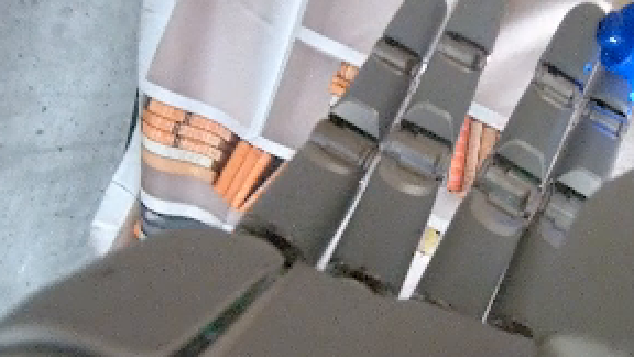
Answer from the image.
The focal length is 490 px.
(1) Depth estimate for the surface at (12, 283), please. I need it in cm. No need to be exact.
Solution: 87 centimetres
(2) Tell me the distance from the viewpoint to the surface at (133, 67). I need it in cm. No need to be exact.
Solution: 86 centimetres
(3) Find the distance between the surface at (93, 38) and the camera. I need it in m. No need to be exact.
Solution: 0.79 metres
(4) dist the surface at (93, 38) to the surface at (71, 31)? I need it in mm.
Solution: 35 millimetres
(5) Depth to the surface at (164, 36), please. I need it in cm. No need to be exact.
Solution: 80 centimetres
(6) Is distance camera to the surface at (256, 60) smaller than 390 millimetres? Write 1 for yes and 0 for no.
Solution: 0
